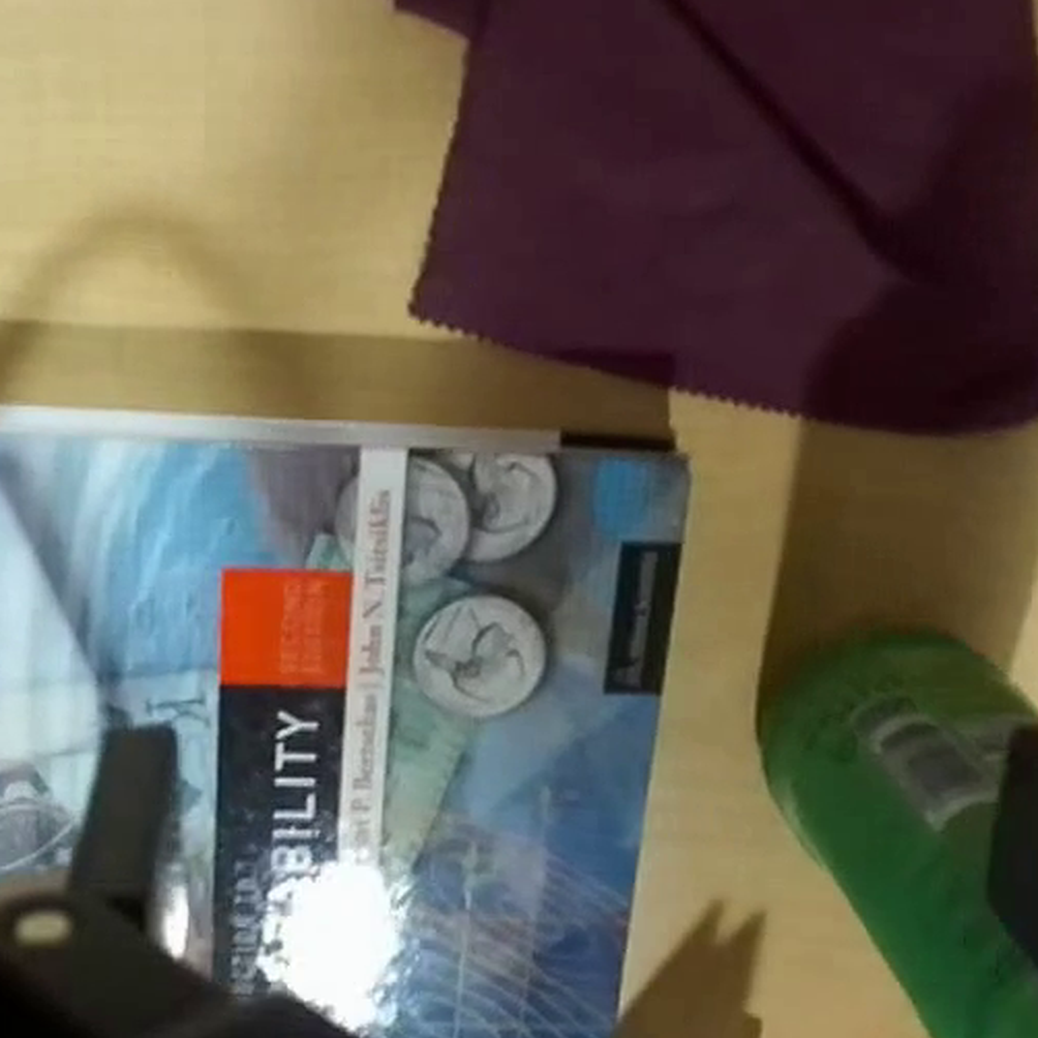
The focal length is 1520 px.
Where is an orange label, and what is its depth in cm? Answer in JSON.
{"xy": [280, 600], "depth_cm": 37.0}
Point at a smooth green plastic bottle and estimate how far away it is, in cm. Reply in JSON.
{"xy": [888, 724], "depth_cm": 35.8}
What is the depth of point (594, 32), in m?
0.348
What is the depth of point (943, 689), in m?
0.368
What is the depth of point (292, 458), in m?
0.357
